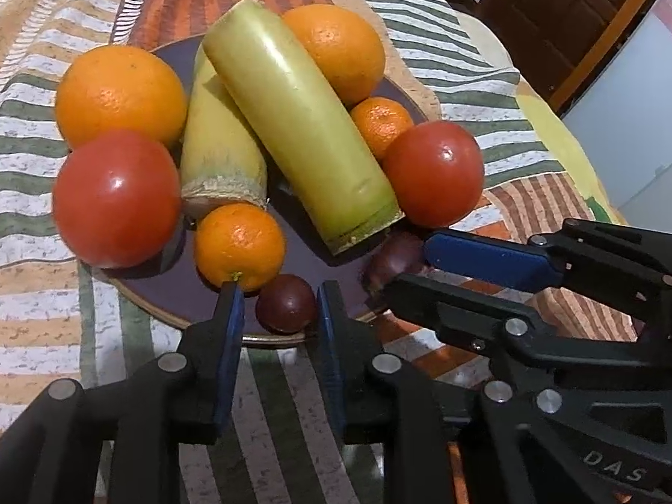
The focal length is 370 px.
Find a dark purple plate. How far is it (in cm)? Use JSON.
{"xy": [162, 287], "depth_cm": 13.5}
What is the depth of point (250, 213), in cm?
13.2
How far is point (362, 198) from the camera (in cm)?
13.7
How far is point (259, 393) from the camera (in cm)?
12.5
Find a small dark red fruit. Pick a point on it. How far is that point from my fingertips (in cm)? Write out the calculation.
Where the fingertips would meet: pixel (284, 295), depth ≈ 13.1 cm
Small dark red fruit: pixel (286, 304), depth ≈ 12.5 cm
Forward = object depth - fingertip depth = 12.5 - 13.1 = -0.6 cm
Right of the fingertips ≈ 0.1 cm
Down from the fingertips ≈ 0.2 cm
Total distance = √(forward² + right² + down²) = √((-0.6)² + 0.1² + 0.2²) = 0.6 cm
